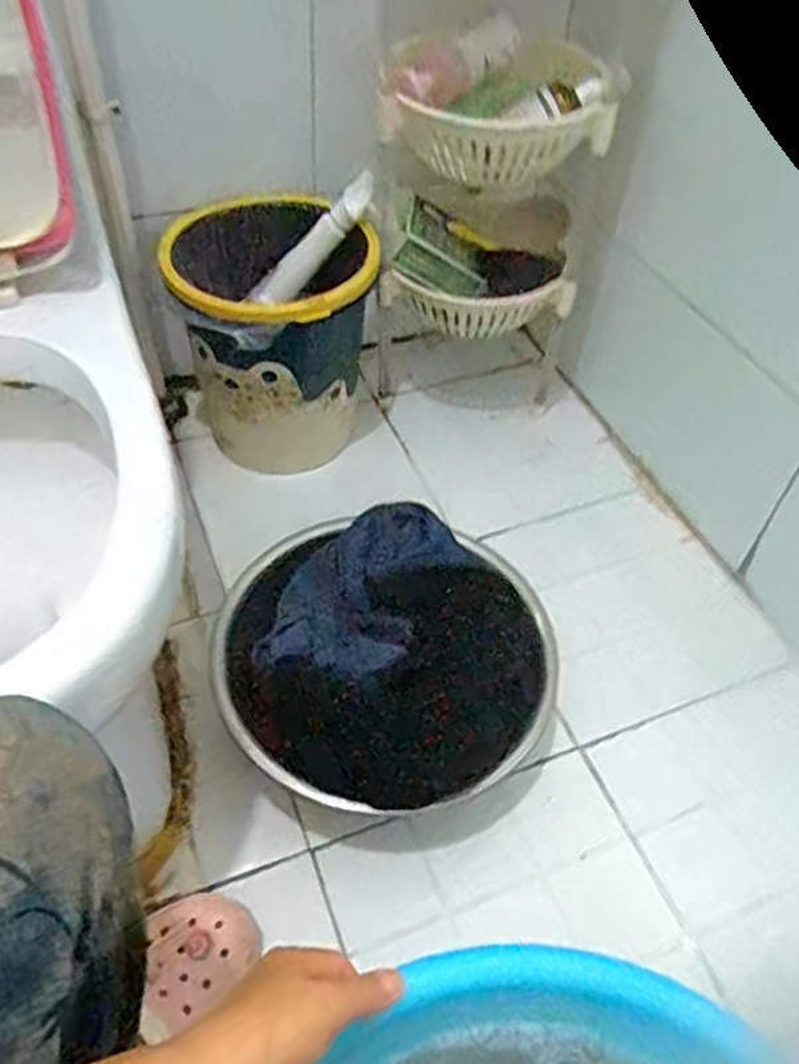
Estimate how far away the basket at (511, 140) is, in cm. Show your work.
Edge pixels: (391, 138), (609, 68)
Actual size ≈ 25.3 cm
Size in pixels = √((609 - 391)² + (138 - 68)²) = 229 px
Focal length ≈ 800 px
Distance from the camera = focal length · actual size / size in pixels = 800 · 25.3 / 229 = 88.4 cm
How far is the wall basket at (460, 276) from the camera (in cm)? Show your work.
Edge pixels: (381, 238), (570, 308)
Actual size ≈ 26.1 cm
Size in pixels = √((570 - 381)² + (308 - 238)²) = 202 px
Distance from the camera = focal length · actual size / size in pixels = 800 · 26.1 / 202 = 103.4 cm
